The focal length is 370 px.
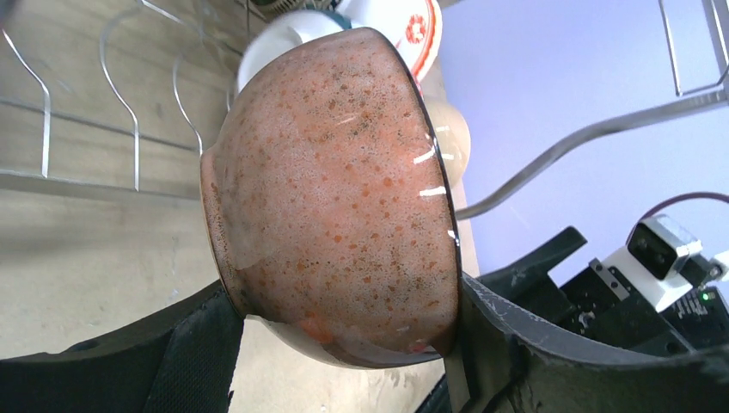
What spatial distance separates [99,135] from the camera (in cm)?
22.2

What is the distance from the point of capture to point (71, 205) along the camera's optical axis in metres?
0.205

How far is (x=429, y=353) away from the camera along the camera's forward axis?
108 mm

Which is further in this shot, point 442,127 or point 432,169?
point 442,127

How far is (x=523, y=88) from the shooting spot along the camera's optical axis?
736mm

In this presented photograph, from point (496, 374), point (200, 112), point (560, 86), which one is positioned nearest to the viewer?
point (496, 374)

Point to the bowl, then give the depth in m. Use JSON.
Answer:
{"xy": [335, 189], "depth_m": 0.092}

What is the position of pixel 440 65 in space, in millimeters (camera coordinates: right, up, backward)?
(150, 308, -786)

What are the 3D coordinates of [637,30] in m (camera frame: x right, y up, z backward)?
(0.466, 0.312, -0.636)

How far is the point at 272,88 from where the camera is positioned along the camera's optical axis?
10.4cm

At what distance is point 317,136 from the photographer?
0.094 meters

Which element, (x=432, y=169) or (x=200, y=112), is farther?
(x=200, y=112)

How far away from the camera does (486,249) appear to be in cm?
80.1

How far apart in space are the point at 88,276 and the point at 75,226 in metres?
0.029

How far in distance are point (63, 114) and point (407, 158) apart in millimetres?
222

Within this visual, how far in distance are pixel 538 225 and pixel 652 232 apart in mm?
460

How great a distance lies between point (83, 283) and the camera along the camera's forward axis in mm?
204

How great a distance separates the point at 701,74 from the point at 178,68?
767 mm
